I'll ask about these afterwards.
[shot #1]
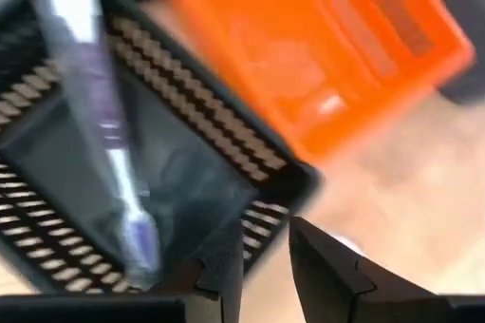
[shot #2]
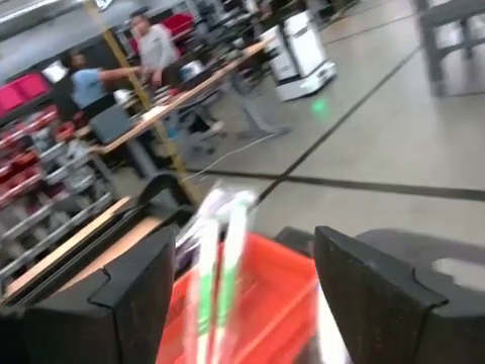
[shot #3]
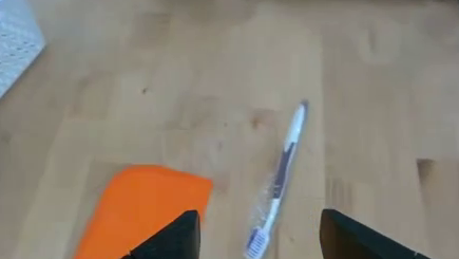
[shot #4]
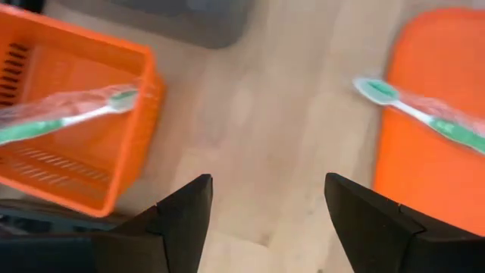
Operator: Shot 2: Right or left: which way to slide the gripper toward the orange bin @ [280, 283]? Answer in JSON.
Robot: {"result": "right"}
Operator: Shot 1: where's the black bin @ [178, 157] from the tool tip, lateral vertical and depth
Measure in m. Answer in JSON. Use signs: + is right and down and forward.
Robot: {"right_m": -0.044, "down_m": -0.003, "forward_m": 0.076}
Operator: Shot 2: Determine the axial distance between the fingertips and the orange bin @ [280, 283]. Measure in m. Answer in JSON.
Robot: {"result_m": 0.141}
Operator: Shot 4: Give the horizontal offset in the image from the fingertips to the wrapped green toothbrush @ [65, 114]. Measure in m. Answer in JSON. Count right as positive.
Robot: {"right_m": -0.144}
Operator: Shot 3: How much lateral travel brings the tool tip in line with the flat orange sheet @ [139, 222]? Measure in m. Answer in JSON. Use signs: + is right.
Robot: {"right_m": -0.091}
